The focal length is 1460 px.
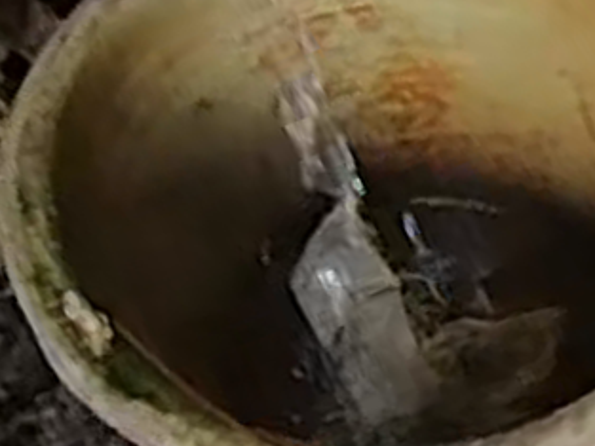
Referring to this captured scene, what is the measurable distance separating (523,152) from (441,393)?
0.131m

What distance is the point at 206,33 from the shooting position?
2.122ft

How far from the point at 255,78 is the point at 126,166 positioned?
0.075m

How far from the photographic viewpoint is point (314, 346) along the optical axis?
27.97 inches

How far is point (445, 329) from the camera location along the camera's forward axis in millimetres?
706

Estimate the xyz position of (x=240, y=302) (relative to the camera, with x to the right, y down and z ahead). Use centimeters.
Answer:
(-2.8, 4.0, 74.5)

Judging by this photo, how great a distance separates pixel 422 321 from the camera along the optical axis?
0.714 meters

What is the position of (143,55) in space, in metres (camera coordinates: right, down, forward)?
(-0.063, -0.070, 0.628)

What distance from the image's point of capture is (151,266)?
699mm

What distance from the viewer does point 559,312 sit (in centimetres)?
68.5

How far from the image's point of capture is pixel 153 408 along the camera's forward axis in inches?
19.70

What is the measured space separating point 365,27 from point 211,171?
0.097 meters

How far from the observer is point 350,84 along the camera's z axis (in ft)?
2.283

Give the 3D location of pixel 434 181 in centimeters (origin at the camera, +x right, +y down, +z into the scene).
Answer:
(6.9, -2.1, 73.4)

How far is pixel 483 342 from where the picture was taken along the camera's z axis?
694 mm
